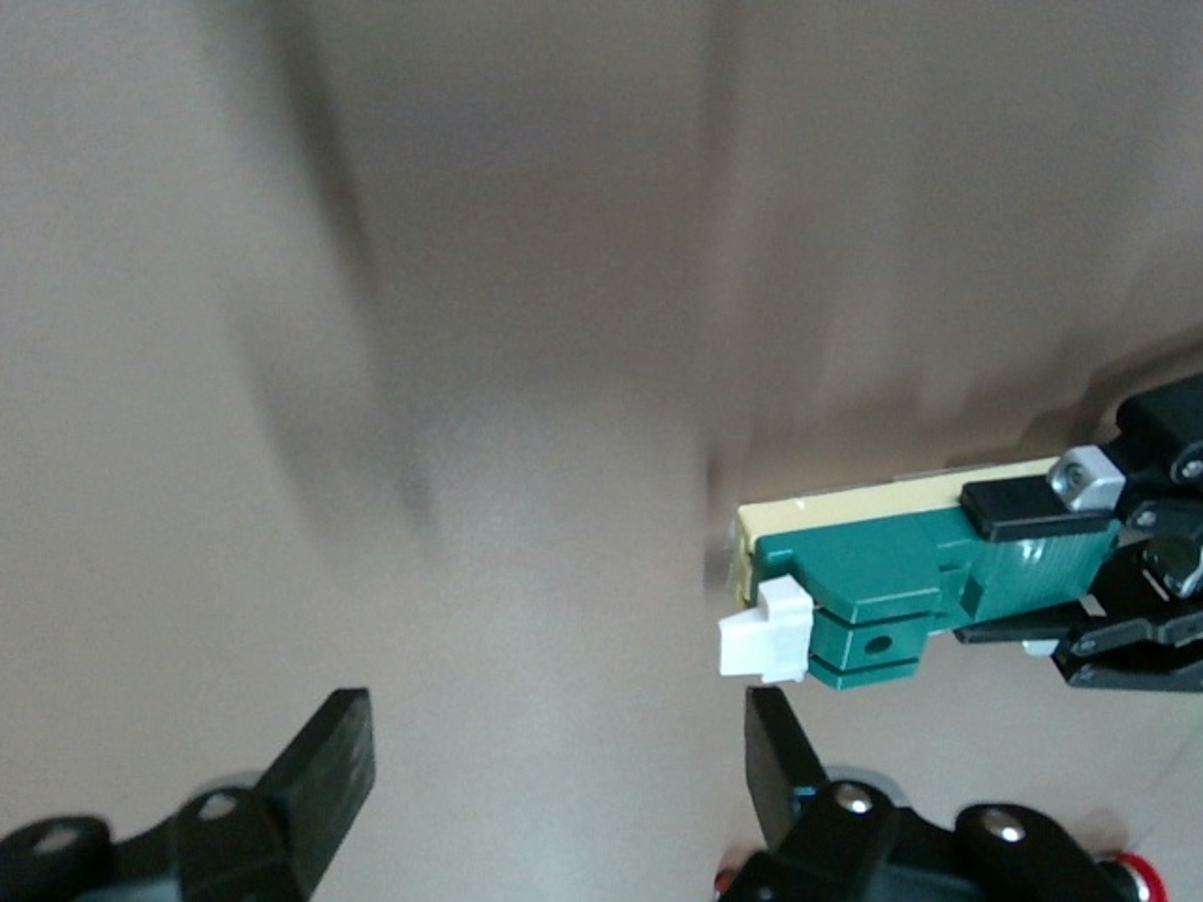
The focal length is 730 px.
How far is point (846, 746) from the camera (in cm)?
34.0
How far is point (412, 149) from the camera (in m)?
0.16
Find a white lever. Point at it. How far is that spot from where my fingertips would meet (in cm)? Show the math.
Where the fingertips would meet: at (558, 718), depth ≈ 16.4 cm
White lever: at (769, 636), depth ≈ 21.3 cm
Ahead = object depth - fingertip depth = 21.3 - 16.4 = 4.9 cm
Right of the fingertips ≈ 5.9 cm
Down from the fingertips ≈ -0.6 cm
Straight-line distance = sqrt(ahead^2 + right^2 + down^2) = sqrt(4.9^2 + 5.9^2 + (-0.6)^2) = 7.7 cm
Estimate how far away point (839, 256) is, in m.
0.19
